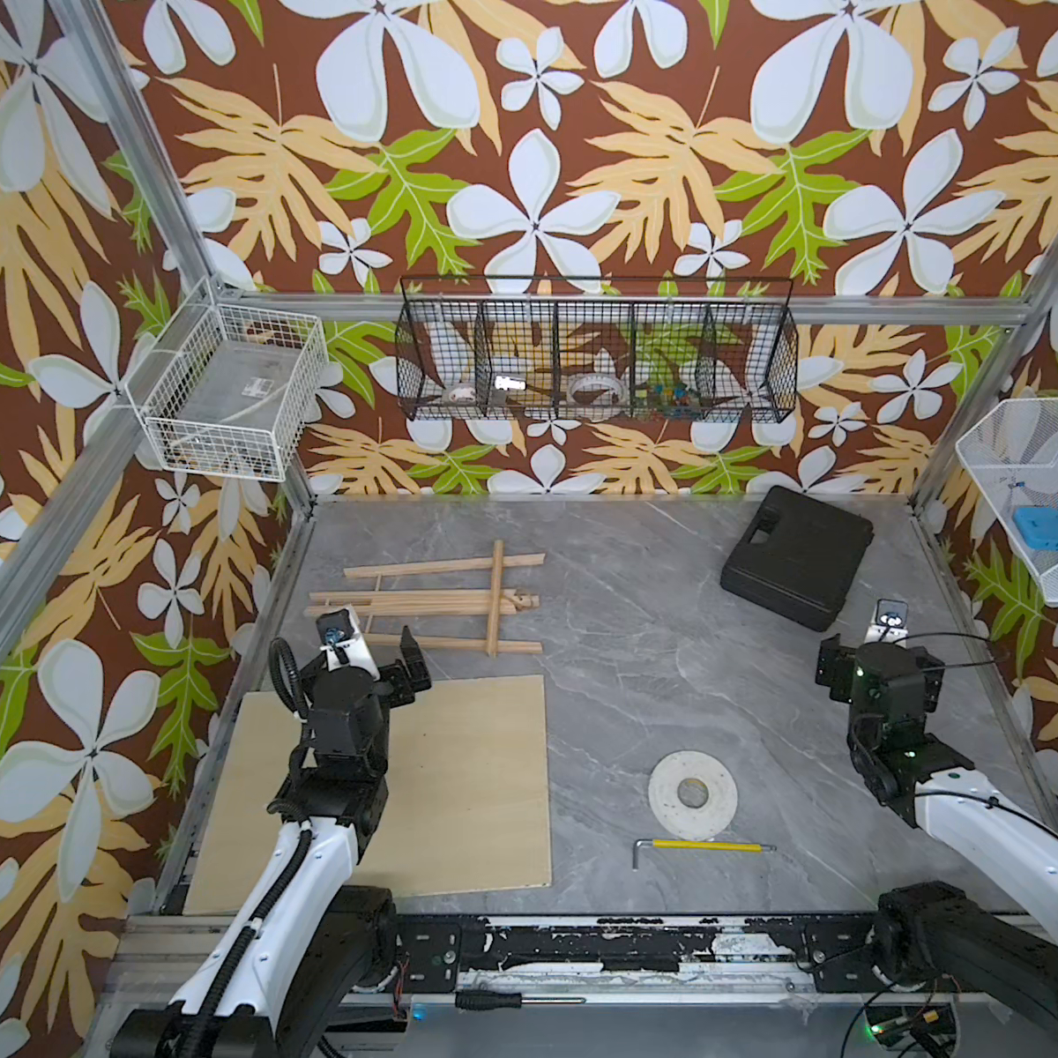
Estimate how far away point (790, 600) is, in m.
1.02
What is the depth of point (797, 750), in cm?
92.5
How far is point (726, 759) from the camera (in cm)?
91.2
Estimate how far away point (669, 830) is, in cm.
84.7
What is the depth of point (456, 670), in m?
1.00
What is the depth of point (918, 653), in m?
0.82
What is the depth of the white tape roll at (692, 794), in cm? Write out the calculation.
Edge pixels: (661, 826), (724, 763)
True size ≈ 12.3 cm
Apparent size = √((724 - 661)² + (826 - 763)²) = 89 px
Focal length ≈ 650 px
Depth = focal length × true size / apparent size = 650 × 12.3 / 89 = 89.8 cm
